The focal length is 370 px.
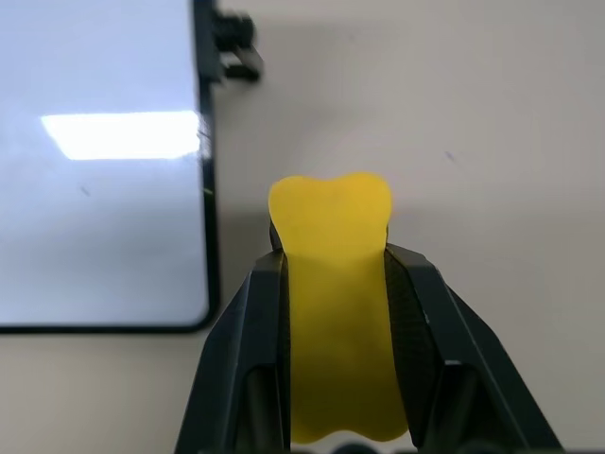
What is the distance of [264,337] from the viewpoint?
0.064m

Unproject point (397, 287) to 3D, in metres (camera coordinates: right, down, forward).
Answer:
(0.022, 0.013, 0.082)

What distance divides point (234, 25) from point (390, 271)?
103mm

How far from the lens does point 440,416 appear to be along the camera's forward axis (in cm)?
6.5

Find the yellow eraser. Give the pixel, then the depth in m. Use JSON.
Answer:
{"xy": [335, 302], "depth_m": 0.089}

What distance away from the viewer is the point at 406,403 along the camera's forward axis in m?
0.074

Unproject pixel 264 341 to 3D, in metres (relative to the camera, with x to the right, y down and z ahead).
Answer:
(-0.006, 0.020, 0.063)

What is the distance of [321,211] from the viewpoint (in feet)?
0.315

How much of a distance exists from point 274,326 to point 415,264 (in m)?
0.034

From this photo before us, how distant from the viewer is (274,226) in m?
0.095

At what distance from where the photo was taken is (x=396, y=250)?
9.1 centimetres

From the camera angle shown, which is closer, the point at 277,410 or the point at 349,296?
the point at 277,410

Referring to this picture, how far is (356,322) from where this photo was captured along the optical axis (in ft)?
0.287

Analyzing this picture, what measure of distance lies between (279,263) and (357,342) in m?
0.026

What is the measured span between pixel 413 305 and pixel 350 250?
25 millimetres

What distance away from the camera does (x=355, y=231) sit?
0.094 meters

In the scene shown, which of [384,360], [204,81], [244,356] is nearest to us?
[244,356]

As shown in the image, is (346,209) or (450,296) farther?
(346,209)
